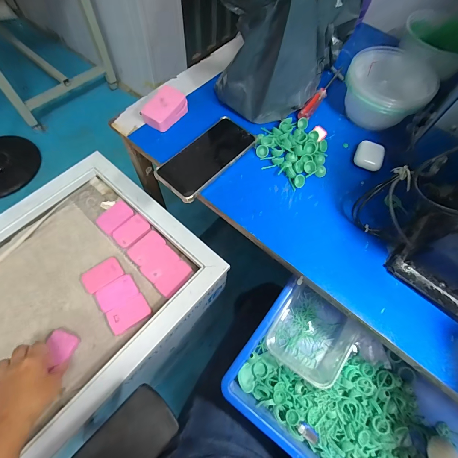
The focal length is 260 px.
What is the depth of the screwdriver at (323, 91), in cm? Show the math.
Opposite edges: (342, 67), (297, 119)
Physical size across the line of sight ≈ 12.9 cm
Size in the image = √((342 - 297)² + (119 - 67)²) = 69 px
Distance = focal length × physical size / size in the image = 260 × 12.9 / 69 = 48.6 cm
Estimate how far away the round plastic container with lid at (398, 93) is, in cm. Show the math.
Opposite edges: (345, 83), (440, 83)
Physical size across the line of sight ≈ 16.5 cm
Size in the image = 440 - 345 = 95 px
Distance = focal length × physical size / size in the image = 260 × 16.5 / 95 = 45.2 cm
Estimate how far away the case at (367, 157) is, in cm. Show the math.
Opposite edges: (355, 151), (383, 160)
Physical size across the line of sight ≈ 4.8 cm
Size in the image = √((383 - 355)² + (160 - 151)²) = 29 px
Distance = focal length × physical size / size in the image = 260 × 4.8 / 29 = 43.0 cm
